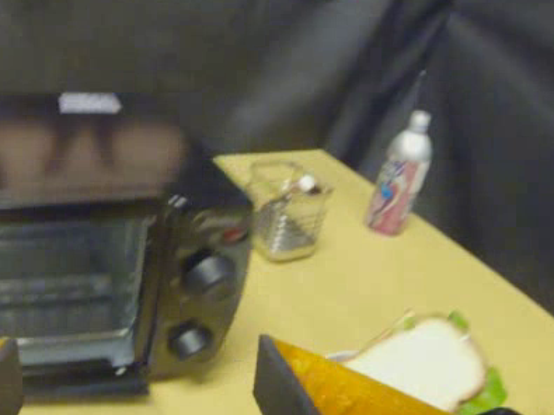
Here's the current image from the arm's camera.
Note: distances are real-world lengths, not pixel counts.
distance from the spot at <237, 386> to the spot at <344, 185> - 51.0 cm
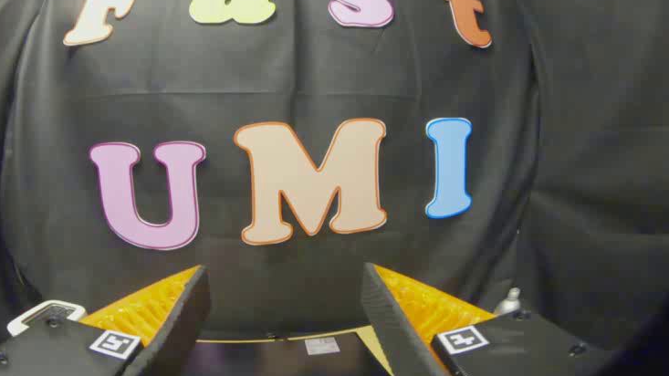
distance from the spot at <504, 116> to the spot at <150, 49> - 111.6 cm
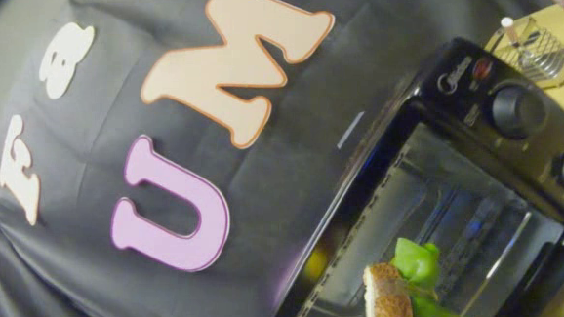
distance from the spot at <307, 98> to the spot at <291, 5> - 26.4 cm
